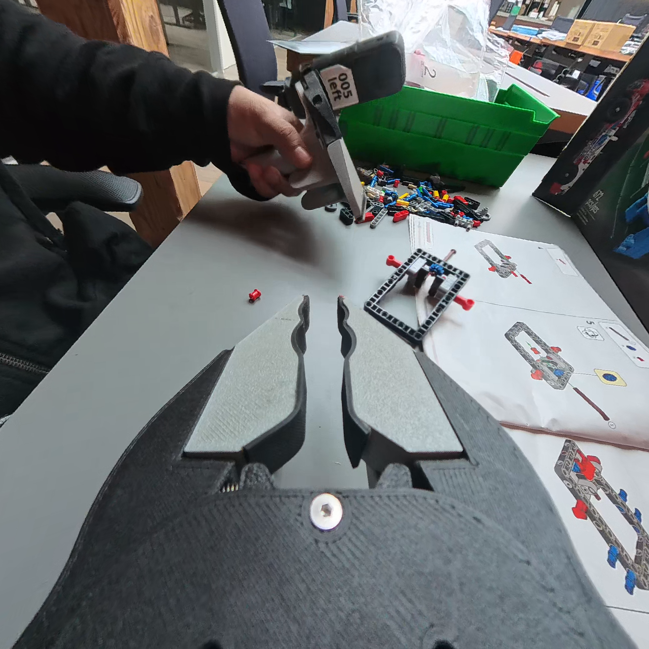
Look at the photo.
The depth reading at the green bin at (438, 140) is 407 mm.
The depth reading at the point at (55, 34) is 245 mm.
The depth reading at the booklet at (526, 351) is 227 mm.
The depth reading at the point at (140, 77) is 250 mm.
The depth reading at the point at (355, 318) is 114 mm.
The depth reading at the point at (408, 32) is 419 mm.
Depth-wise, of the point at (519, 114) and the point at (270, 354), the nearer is the point at (270, 354).
